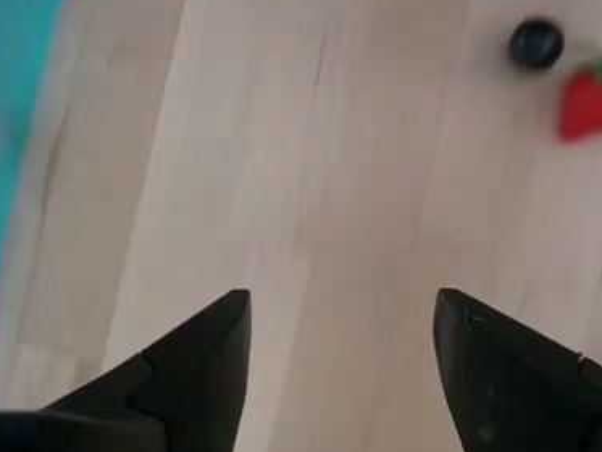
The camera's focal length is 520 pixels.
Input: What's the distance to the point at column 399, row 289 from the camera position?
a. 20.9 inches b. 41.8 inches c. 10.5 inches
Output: c
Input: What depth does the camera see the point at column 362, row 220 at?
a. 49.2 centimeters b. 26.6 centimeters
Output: b
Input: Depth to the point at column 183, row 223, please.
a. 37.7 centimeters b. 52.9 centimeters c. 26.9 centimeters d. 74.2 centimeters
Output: c
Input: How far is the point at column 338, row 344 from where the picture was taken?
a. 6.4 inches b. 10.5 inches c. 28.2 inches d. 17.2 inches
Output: b
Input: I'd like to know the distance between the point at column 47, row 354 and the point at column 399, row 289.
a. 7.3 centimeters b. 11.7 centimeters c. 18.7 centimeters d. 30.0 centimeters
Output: c
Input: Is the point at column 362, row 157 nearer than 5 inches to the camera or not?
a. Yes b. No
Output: b
